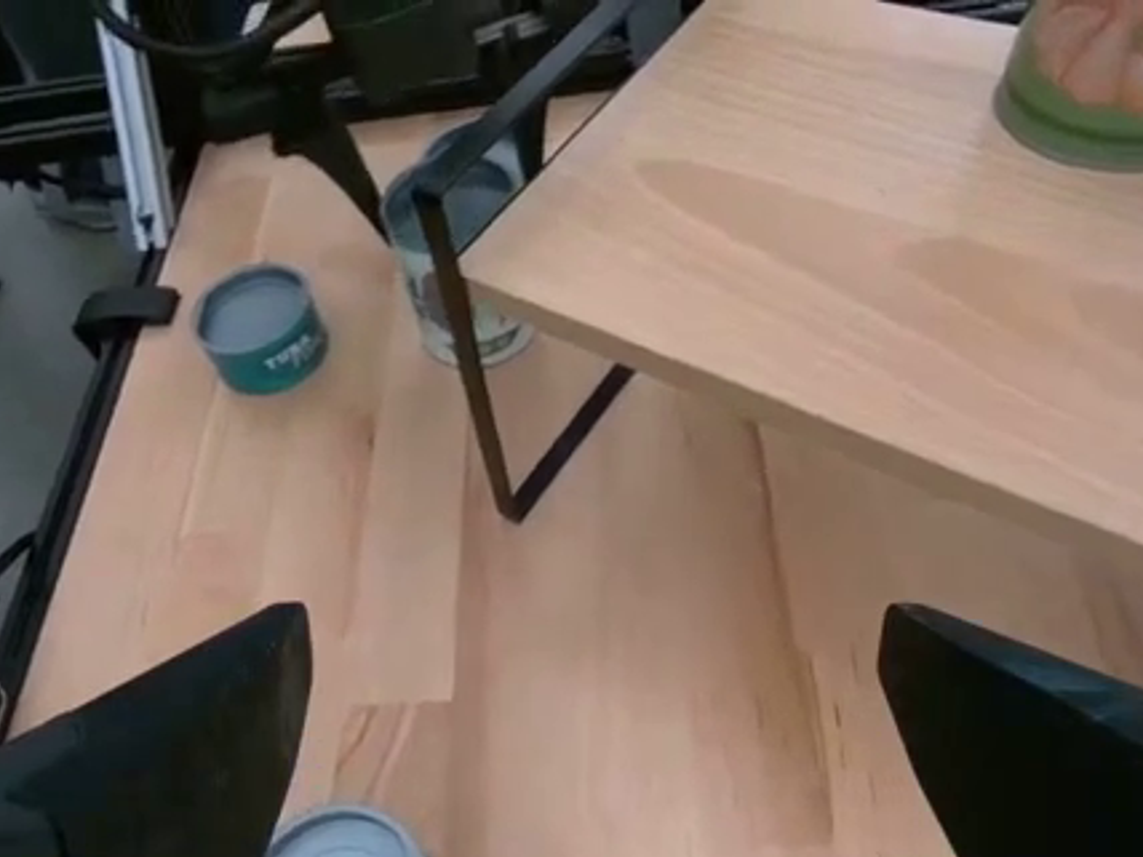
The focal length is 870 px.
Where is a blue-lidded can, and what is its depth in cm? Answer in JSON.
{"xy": [257, 324], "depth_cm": 44.4}
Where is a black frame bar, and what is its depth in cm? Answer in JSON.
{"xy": [514, 118], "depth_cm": 25.5}
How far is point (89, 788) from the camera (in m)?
0.062
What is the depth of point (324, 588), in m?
0.384
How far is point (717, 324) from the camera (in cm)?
24.6
